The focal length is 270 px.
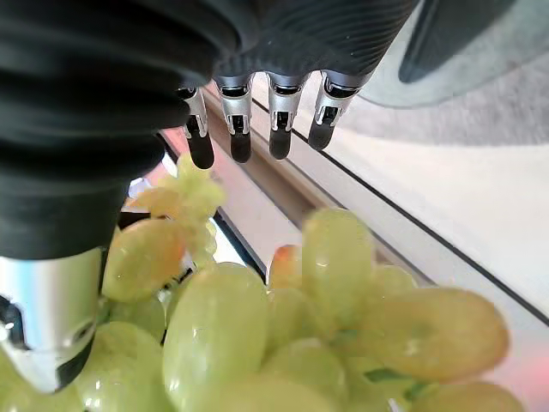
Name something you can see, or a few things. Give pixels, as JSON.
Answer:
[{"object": "grapes", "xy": [283, 342]}]

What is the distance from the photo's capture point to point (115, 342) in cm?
6.5

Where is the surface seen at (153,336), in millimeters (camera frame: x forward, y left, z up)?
(73, 29, -31)

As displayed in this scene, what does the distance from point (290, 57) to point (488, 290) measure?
62.11 inches

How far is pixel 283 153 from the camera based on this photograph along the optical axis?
7.54 inches

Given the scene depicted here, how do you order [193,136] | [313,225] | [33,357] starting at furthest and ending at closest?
1. [193,136]
2. [313,225]
3. [33,357]

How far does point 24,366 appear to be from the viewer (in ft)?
0.172

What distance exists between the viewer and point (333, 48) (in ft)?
0.223

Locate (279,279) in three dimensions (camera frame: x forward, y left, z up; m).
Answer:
(0.092, -0.006, -0.020)

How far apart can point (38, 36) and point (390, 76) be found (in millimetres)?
765

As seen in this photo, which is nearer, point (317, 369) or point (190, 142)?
point (317, 369)

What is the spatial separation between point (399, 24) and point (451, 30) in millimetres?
566

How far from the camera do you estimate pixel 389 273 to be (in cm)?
7.2

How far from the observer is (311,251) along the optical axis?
7.4 centimetres

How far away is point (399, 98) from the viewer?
2.179 feet

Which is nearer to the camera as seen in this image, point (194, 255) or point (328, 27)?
point (328, 27)

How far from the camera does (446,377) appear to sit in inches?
2.21
